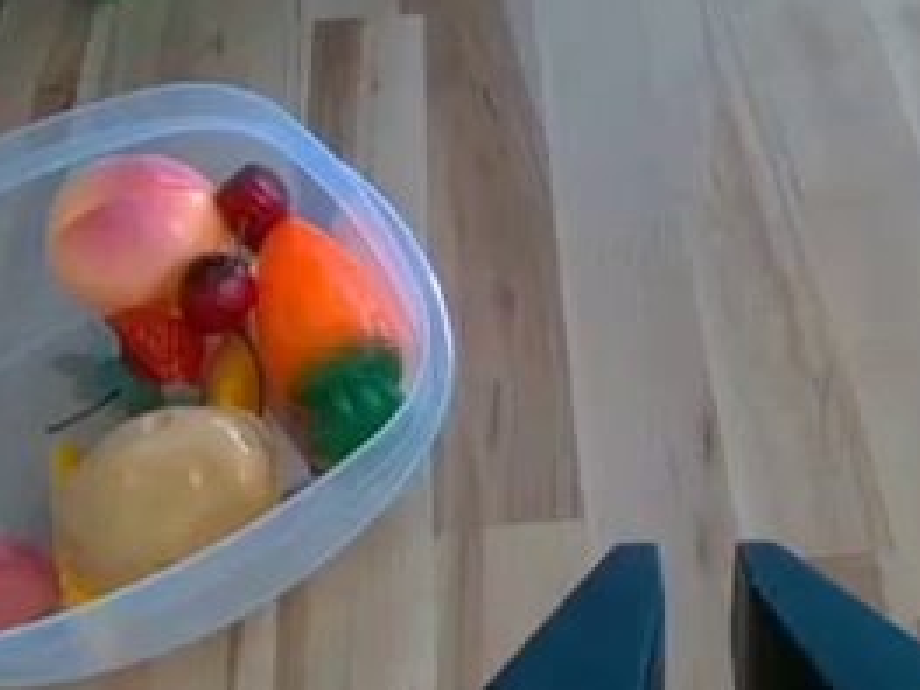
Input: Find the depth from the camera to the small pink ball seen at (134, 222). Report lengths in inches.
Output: 13.1 in.
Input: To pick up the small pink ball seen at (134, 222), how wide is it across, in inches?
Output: 2.0 in.
